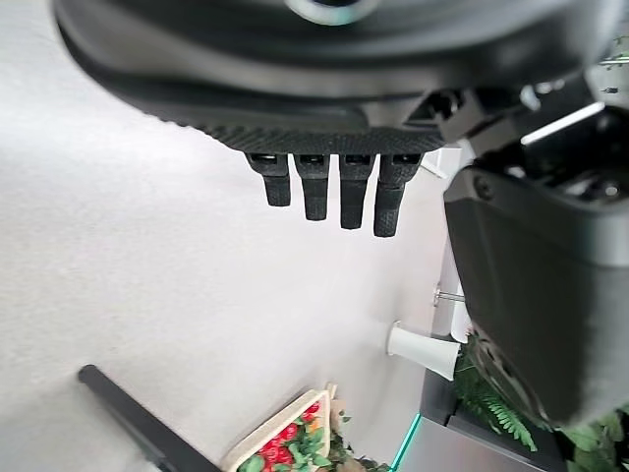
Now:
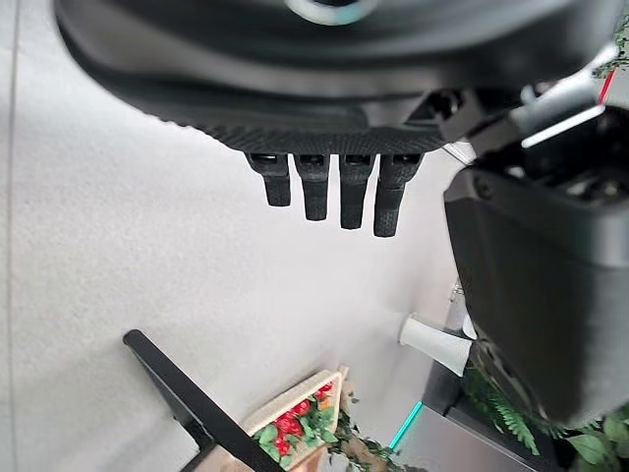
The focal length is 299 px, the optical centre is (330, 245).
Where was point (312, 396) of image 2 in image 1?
[298, 419]
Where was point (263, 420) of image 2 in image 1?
[247, 451]
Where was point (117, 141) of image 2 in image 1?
[55, 165]
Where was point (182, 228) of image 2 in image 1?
[136, 252]
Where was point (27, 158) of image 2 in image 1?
out of view
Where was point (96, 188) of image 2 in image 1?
[34, 215]
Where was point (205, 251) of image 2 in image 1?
[165, 274]
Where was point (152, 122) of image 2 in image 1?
[93, 144]
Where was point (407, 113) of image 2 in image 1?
on the gripper
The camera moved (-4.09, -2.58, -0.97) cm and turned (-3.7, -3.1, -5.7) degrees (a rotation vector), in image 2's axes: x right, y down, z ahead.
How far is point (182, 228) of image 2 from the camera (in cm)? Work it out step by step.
In image 1: (136, 252)
Lens distortion: small
Corrected for the turn = (136, 252) rotated by (3.7, 3.1, 5.7) degrees = (159, 215)
Shift in x = 159 - 182 = -23 px
Pixels from centre = 159 - 330 = -171 px
Depth = (focal length * move right - pixels from centre * move ahead) / shift = (299 * (-4.09) - (-171) * (-0.97)) / (-23) = (-1222.91 - 165.87) / (-23) = -1388.78 / (-23) = 60.4 cm
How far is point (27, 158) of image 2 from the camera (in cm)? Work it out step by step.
In image 1: out of view, so can't triangulate
Estimated depth ≈ 39.8 cm
